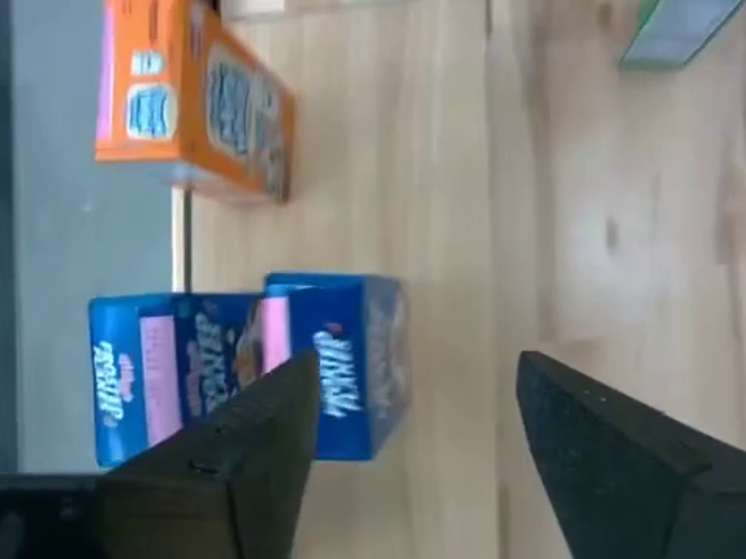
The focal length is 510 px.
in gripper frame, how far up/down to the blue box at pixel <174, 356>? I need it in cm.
4.1 cm down
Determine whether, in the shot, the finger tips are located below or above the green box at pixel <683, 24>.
Below
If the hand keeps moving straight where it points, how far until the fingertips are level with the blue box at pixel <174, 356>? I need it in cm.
8.4 cm
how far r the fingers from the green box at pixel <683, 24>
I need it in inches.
10.7 in
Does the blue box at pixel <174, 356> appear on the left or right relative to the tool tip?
Left
